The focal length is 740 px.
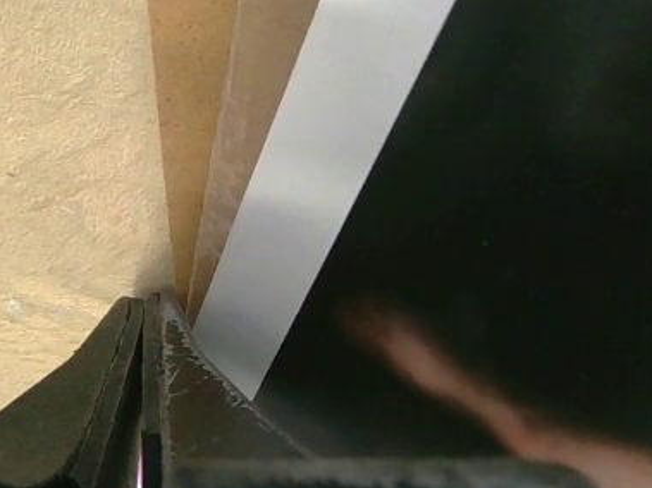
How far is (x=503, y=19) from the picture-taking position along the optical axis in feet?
0.344

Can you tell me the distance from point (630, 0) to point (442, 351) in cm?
6.1

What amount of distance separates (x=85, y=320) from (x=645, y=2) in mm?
115

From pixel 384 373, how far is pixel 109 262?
5.7cm

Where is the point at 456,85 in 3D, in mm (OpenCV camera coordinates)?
(18, -23, 110)

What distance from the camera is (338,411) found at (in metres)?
0.143

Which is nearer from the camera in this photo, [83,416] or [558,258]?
[83,416]

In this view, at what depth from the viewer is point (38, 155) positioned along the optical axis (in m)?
0.136

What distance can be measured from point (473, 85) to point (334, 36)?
0.84 inches

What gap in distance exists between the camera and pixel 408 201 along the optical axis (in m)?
0.121

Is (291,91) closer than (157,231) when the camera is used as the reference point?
Yes

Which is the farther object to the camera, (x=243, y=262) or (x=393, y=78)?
(x=243, y=262)

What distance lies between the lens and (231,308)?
0.140 metres

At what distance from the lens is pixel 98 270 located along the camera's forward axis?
0.146 meters

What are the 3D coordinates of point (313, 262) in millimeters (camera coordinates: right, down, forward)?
(-3, 3, 130)

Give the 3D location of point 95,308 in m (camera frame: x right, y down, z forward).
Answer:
(-0.048, 0.014, 0.151)

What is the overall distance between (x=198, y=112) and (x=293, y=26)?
24mm

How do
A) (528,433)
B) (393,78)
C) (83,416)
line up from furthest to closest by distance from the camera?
(528,433) → (393,78) → (83,416)

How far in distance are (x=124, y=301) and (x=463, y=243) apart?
0.198ft

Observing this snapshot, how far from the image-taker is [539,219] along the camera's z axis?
11.7 centimetres

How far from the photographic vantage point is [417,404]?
5.39 inches

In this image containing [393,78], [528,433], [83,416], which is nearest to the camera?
[83,416]

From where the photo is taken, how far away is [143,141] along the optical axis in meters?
0.131
